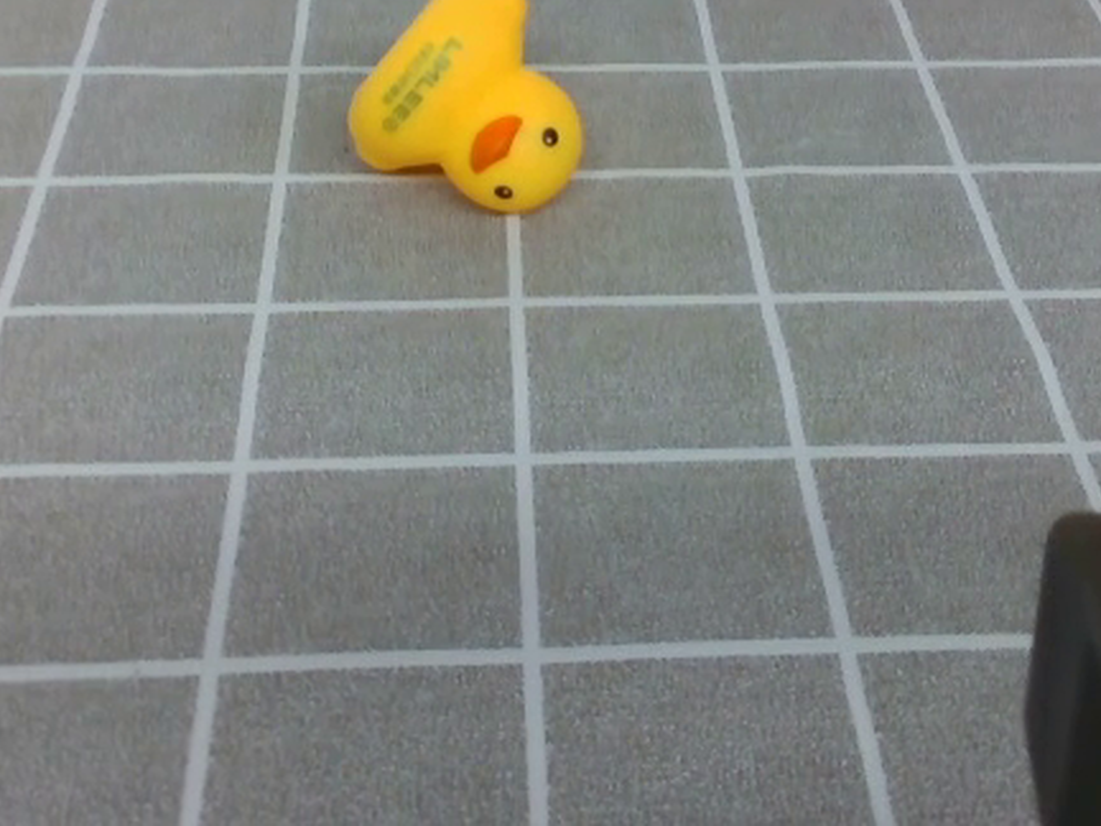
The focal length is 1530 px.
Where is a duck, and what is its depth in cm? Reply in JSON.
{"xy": [454, 100], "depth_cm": 30.0}
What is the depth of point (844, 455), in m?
0.27
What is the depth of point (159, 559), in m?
0.25
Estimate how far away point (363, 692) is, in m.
0.23
